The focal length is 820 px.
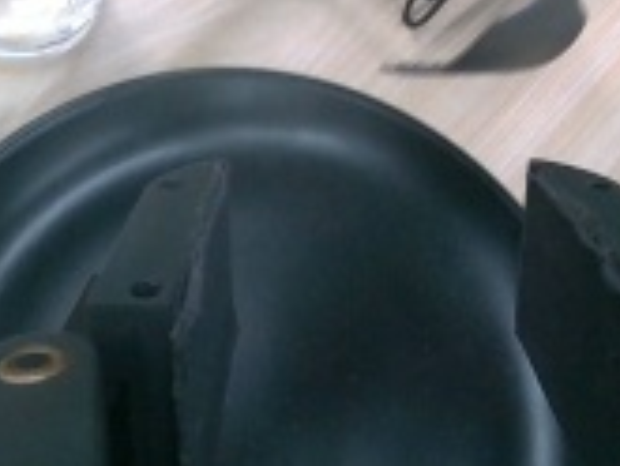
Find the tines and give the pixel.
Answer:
(520, 39)

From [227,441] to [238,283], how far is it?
0.153 ft

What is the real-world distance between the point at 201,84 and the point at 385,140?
63 mm

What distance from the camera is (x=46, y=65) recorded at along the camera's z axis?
0.271m

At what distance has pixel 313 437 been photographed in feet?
0.805

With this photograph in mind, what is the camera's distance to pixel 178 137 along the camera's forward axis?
250mm

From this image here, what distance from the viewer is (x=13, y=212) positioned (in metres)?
0.224

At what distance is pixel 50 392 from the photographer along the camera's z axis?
0.230 feet

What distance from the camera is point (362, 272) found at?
0.265m

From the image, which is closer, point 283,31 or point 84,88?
point 84,88

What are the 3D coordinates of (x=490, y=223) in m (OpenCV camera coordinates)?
(0.059, -0.003, 0.267)

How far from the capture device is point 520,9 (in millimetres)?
346

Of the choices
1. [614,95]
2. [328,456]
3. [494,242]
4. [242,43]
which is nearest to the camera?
[328,456]

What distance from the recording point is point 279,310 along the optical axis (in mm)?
255

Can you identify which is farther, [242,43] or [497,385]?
[242,43]

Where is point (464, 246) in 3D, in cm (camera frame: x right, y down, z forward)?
(5.0, 0.4, 26.9)

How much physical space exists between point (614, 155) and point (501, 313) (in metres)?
0.111

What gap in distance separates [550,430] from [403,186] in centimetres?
8.8
